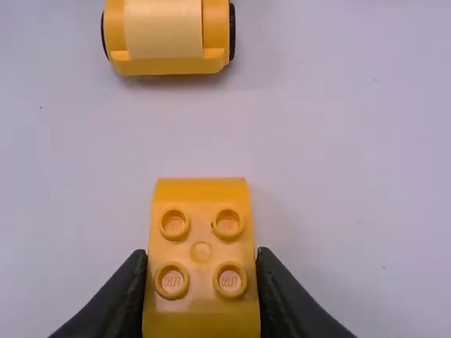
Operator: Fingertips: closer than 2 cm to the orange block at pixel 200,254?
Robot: Yep.
